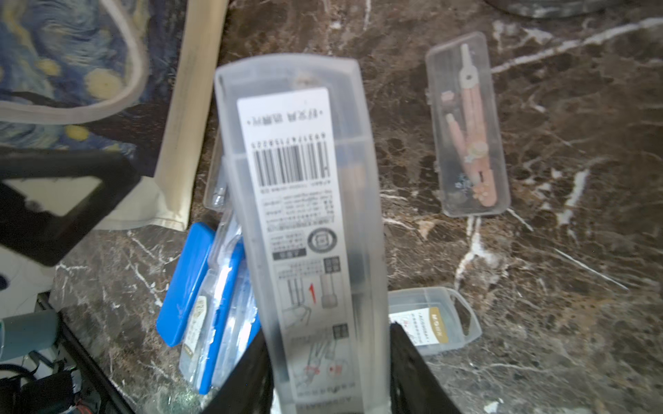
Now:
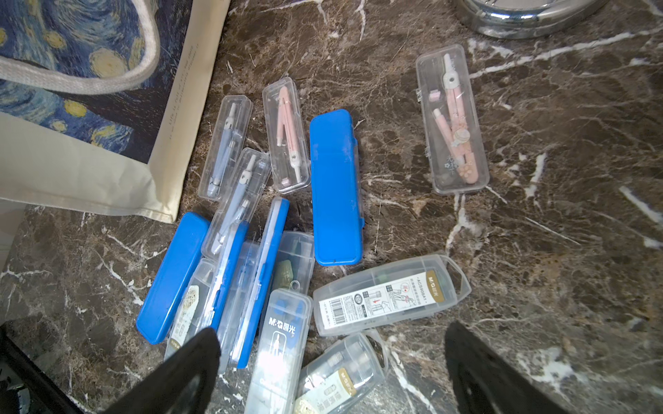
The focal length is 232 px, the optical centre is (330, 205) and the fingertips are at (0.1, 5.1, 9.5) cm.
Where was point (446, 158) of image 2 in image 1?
[458, 176]
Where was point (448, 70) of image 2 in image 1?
[464, 64]
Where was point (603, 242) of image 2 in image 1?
[660, 289]
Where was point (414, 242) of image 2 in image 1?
[419, 268]
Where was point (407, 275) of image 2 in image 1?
[409, 309]
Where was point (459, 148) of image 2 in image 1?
[475, 164]
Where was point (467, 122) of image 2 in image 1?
[486, 131]
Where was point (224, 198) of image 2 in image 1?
[227, 209]
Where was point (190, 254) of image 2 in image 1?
[197, 265]
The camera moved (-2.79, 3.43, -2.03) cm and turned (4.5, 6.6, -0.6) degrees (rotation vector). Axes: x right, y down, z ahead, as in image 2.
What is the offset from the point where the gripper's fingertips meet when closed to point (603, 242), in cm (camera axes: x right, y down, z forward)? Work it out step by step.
Match in image 1: (660, 289)
Lens distortion: small
With the camera's turn undone = (660, 289) rotated by (-4.5, -6.6, 0.6) degrees = (597, 300)
Disparity in y = 300 - 242 = 58 px
Pixels from centre = 300 - 205 = 95 px
Depth = (focal length * move down - pixels from centre * move ahead) / disparity = (232 * 3.43 - 95 * (-2.03)) / 58 = (795.76 - (-192.85)) / 58 = 988.61 / 58 = 17.0 cm
Right of the camera ~ 20.1 cm
Down from the camera ~ 2.5 cm
From the fingertips = (right, down, depth) - fingertips = (20.1, 2.5, 17.0) - (0.1, 5.1, 9.5) = (20.0, -2.6, 7.5) cm
If I closed now, would that point be between the fingertips? no
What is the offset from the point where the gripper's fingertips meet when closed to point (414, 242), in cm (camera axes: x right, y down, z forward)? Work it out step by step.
Match in image 1: (419, 268)
Lens distortion: small
With the camera's turn undone = (419, 268) rotated by (-4.5, -6.6, 0.6) degrees = (391, 286)
Disparity in y = 286 - 242 = 44 px
Pixels from centre = 286 - 205 = 81 px
Depth = (focal length * move down - pixels from centre * move ahead) / disparity = (232 * 3.43 - 81 * (-2.03)) / 44 = (795.76 - (-164.43)) / 44 = 960.19 / 44 = 21.8 cm
Right of the camera ~ 7.9 cm
Down from the camera ~ 3.2 cm
From the fingertips = (right, down, depth) - fingertips = (7.9, 3.2, 21.8) - (0.1, 5.1, 9.5) = (7.8, -1.9, 12.3) cm
If I closed now, would that point be between the fingertips? no
